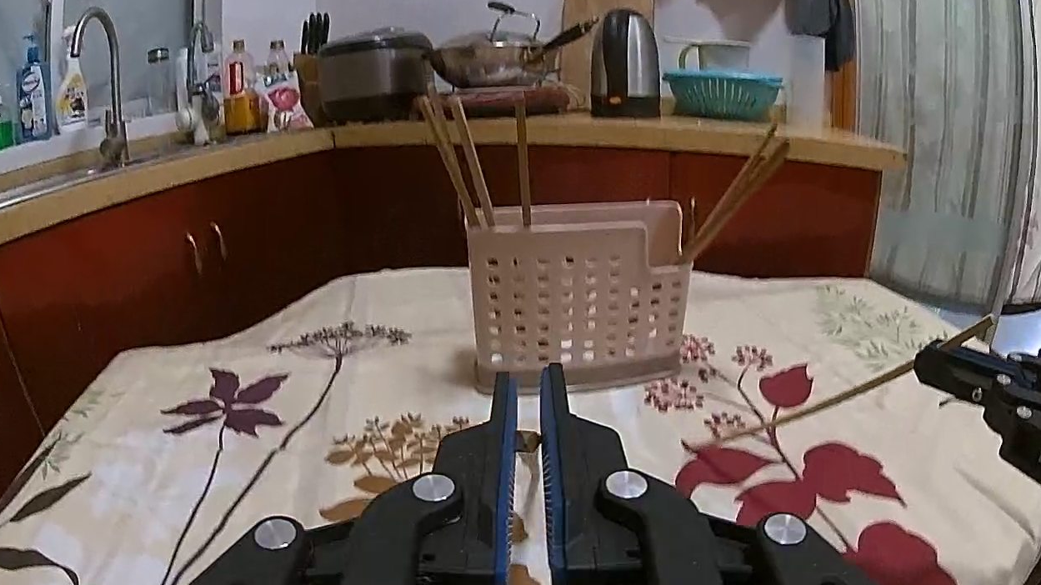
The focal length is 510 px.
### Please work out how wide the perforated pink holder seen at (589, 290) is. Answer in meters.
0.178 meters.

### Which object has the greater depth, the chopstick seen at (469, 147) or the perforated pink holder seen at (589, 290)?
The perforated pink holder.

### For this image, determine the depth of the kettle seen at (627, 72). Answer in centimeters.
94.5 centimeters.

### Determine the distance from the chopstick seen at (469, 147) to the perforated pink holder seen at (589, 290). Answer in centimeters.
14.7 centimeters.

